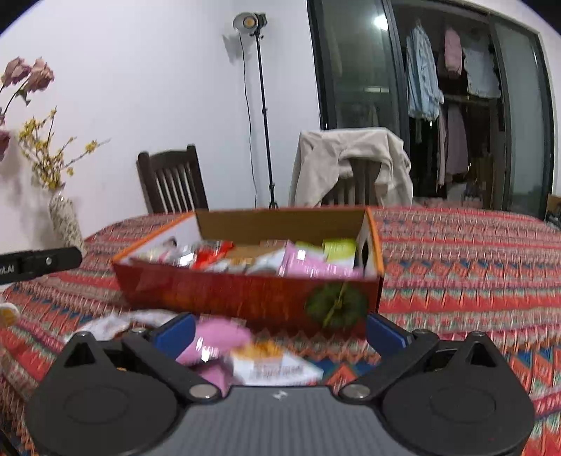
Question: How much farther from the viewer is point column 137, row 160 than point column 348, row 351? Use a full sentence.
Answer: Taking point column 348, row 351 as the reference, point column 137, row 160 is farther away by 0.622 meters.

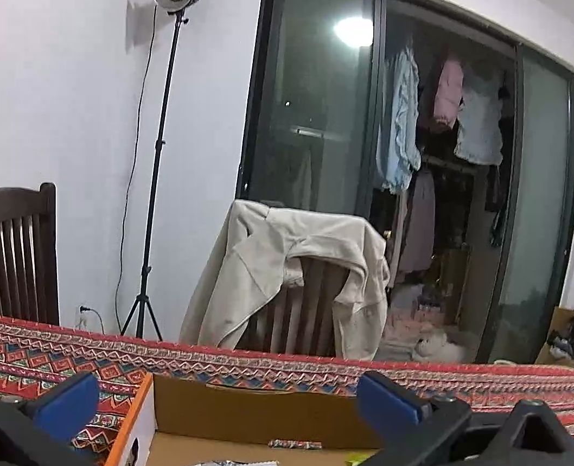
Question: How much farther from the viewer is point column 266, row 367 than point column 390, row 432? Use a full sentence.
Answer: Taking point column 390, row 432 as the reference, point column 266, row 367 is farther away by 0.485 meters.

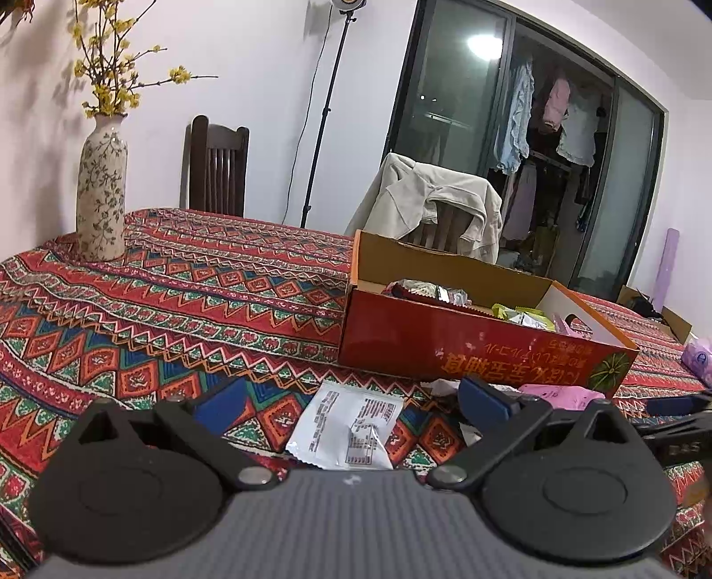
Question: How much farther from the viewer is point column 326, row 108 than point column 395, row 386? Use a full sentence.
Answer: Taking point column 395, row 386 as the reference, point column 326, row 108 is farther away by 1.336 meters.

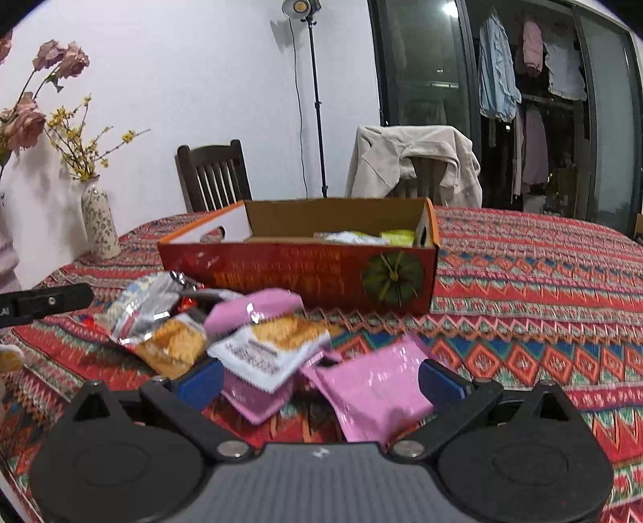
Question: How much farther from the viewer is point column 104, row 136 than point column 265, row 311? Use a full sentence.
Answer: Taking point column 265, row 311 as the reference, point column 104, row 136 is farther away by 0.354 meters.

